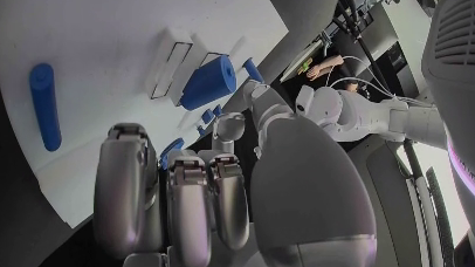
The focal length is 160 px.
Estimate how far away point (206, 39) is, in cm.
14.5
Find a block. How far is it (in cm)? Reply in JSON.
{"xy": [211, 80], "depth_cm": 14.4}
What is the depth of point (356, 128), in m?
0.355
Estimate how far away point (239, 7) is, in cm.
14.0
